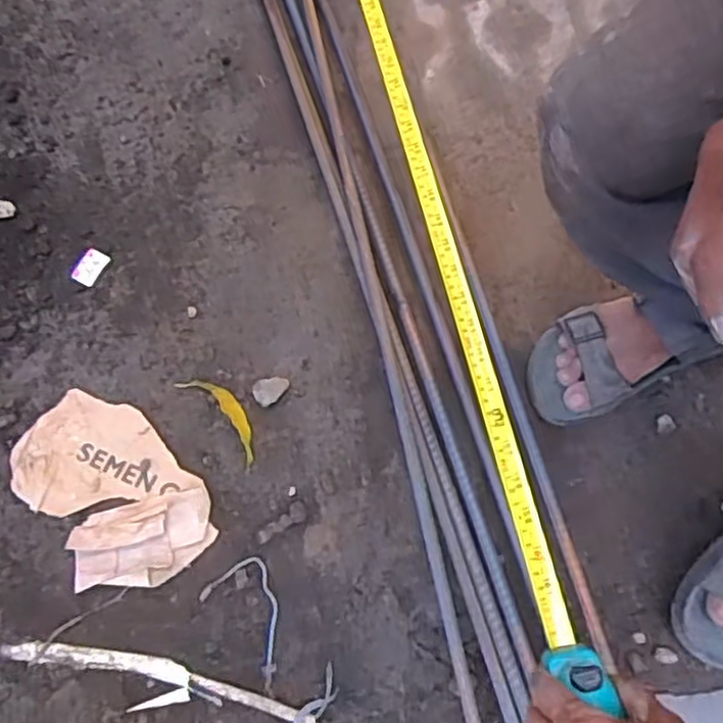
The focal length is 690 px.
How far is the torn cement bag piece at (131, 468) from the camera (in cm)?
72.8
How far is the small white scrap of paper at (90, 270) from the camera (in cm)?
83.1
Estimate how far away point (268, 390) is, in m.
0.759
